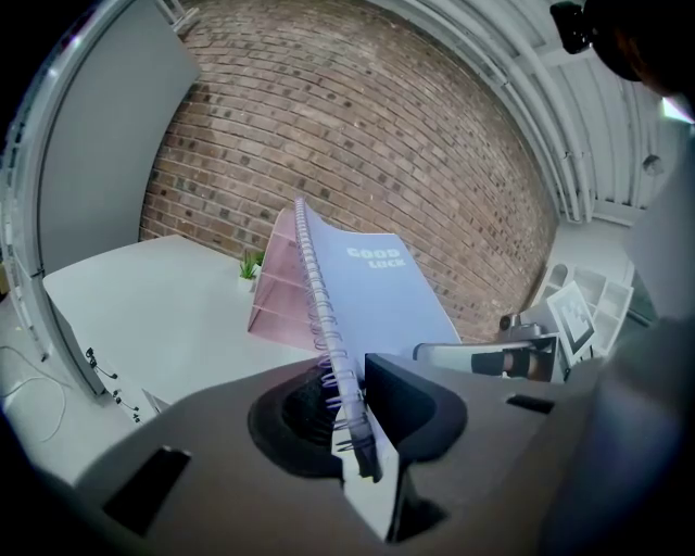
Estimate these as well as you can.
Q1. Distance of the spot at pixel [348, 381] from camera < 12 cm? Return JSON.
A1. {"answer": true}

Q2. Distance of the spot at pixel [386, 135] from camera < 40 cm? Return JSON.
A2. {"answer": false}

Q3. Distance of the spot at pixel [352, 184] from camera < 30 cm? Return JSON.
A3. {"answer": false}

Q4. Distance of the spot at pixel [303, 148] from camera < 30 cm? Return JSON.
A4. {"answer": false}

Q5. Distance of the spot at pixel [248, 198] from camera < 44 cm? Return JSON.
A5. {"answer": false}

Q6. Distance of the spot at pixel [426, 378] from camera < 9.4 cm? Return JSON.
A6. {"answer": true}

